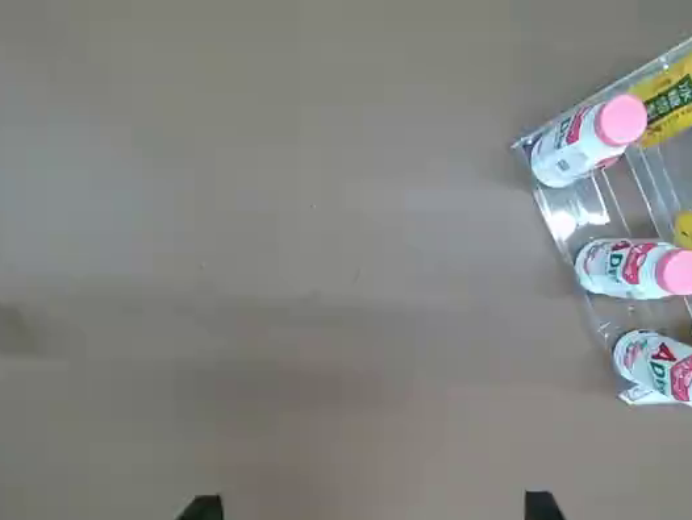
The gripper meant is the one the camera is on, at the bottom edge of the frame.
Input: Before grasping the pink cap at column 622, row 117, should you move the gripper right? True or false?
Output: True
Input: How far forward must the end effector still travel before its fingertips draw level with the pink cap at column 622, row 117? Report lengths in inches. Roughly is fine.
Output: 11
